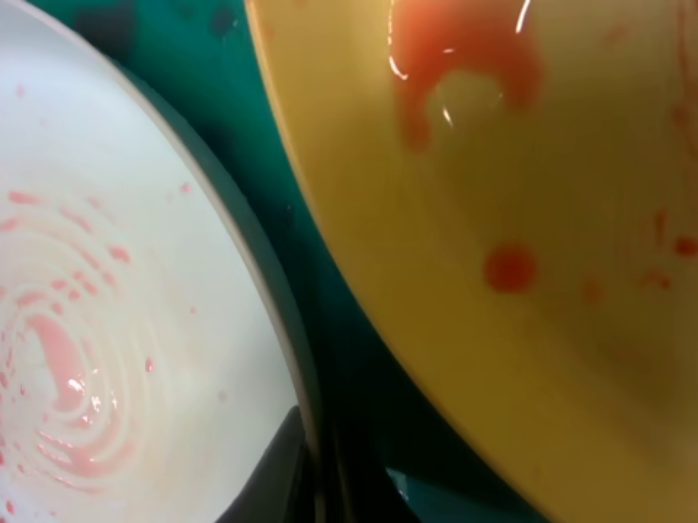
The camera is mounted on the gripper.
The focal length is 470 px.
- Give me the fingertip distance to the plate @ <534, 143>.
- 66 millimetres
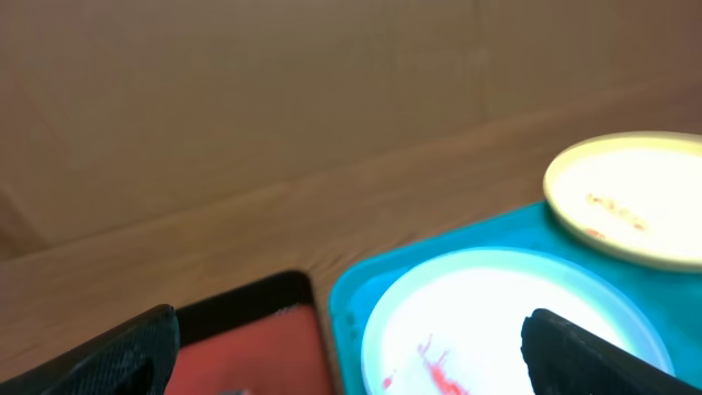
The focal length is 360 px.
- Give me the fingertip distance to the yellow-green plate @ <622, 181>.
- 394 millimetres
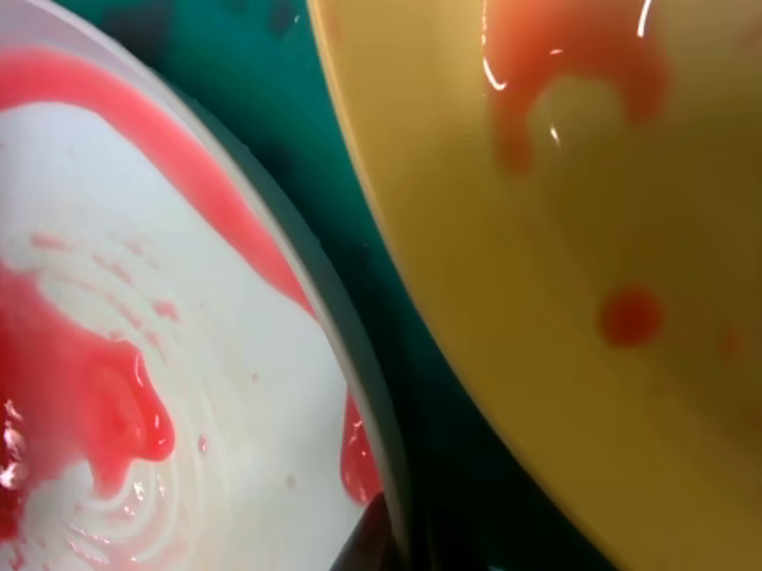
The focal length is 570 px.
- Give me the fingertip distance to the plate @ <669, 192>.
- 64 millimetres
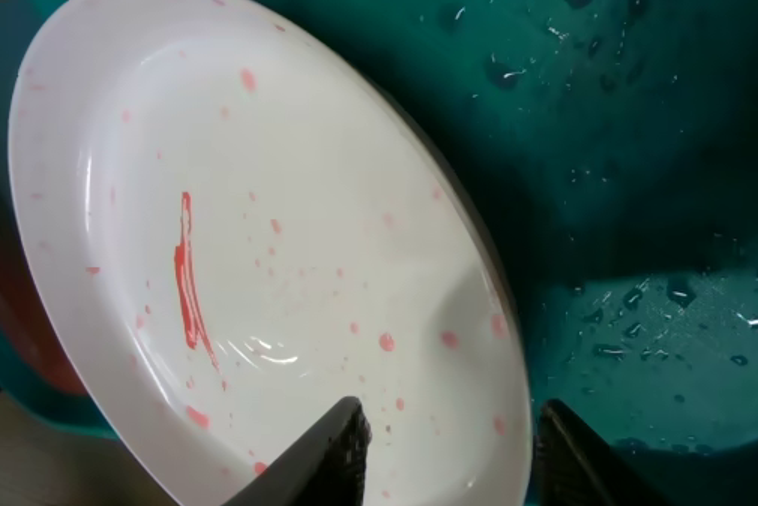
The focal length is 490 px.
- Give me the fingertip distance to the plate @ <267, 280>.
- 73 millimetres
